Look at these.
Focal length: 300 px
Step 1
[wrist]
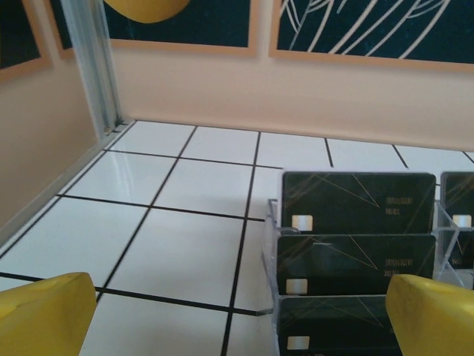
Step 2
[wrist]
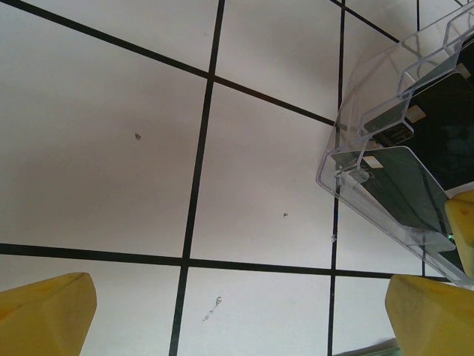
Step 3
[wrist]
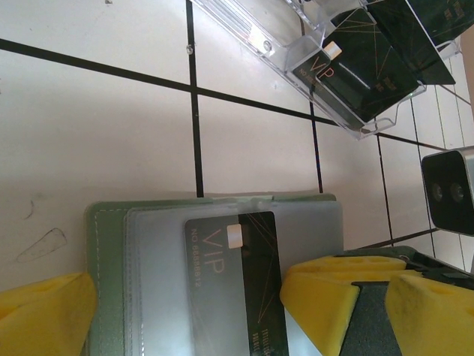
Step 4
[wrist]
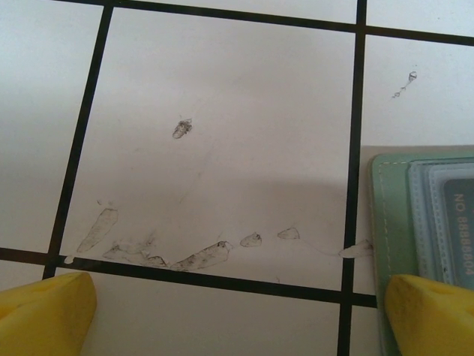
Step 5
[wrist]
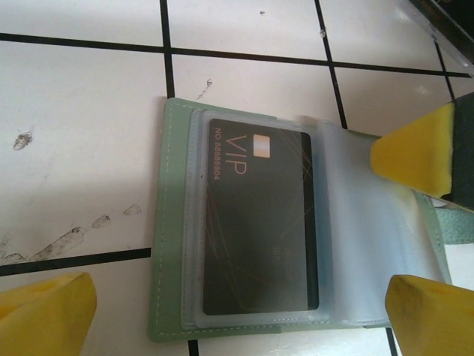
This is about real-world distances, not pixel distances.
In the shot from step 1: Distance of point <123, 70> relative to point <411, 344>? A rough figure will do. I get 0.52m.
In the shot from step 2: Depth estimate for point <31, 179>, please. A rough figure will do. Roughly 0.12m.
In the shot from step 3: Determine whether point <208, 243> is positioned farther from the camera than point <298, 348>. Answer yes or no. No.
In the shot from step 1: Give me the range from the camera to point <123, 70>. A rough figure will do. Looks like 0.48m.
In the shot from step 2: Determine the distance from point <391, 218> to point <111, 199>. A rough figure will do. The distance is about 0.18m.
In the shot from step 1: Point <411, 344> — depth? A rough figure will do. Looks like 0.08m.
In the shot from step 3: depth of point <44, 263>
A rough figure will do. 0.10m.
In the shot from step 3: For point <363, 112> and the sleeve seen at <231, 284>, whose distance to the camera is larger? That's point <363, 112>.
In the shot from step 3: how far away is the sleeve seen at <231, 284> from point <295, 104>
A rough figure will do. It comes to 0.13m.
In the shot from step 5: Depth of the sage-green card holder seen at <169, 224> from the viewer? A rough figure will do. Approximately 0.13m.
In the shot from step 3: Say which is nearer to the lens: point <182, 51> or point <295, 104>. I'd say point <182, 51>.
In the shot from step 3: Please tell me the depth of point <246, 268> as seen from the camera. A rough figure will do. 0.14m, roughly.
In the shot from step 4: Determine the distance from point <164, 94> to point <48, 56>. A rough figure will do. They're about 0.05m apart.
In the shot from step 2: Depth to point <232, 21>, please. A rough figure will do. Maybe 0.18m.
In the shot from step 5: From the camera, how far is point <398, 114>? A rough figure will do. About 0.19m.
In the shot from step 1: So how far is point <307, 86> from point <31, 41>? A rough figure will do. The distance is about 0.37m.
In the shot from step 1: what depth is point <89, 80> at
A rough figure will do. I'd estimate 0.45m.
